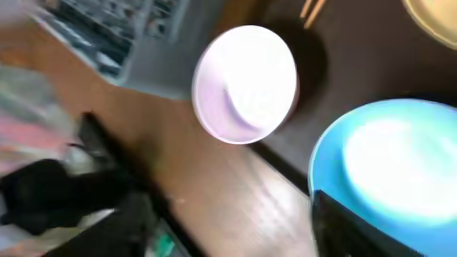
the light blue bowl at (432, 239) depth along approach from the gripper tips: 4.9 cm
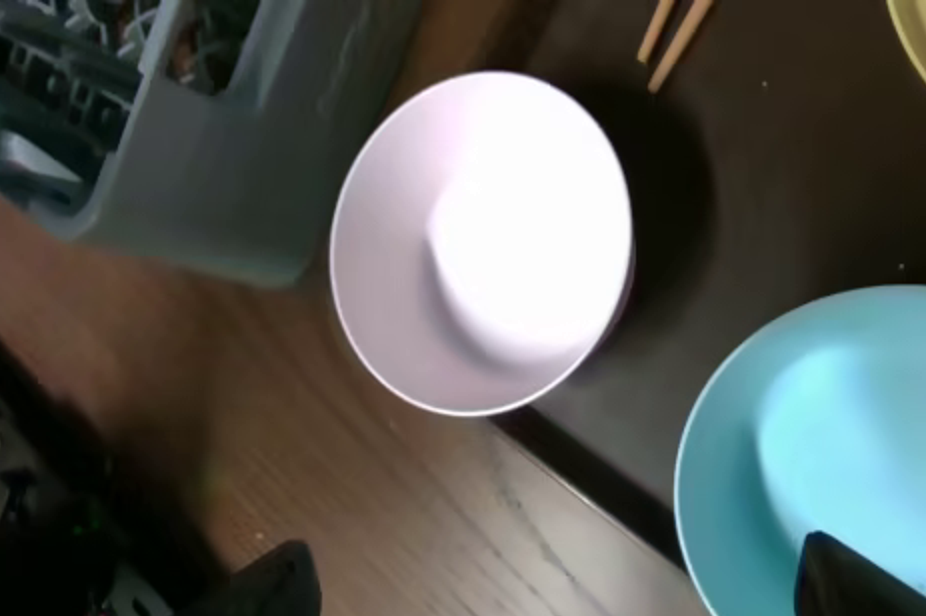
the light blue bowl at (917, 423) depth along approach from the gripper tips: 10.7 cm
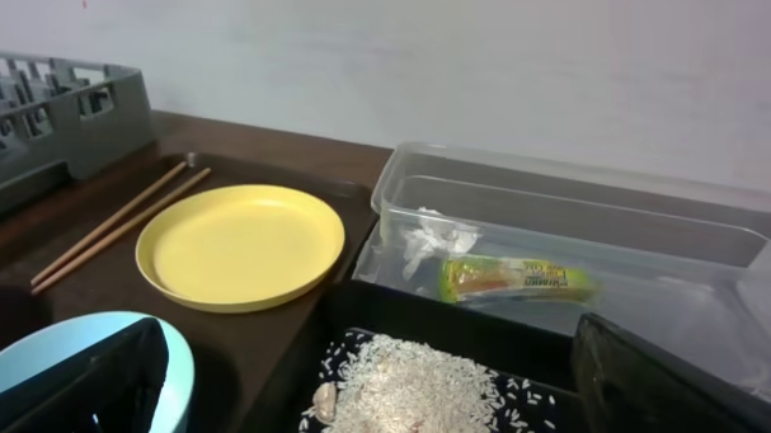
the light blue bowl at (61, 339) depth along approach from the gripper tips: 11.4 cm
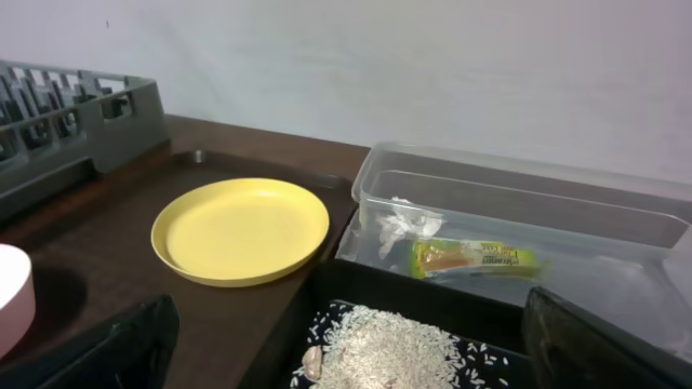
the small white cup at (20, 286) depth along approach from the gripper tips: 13.2 cm
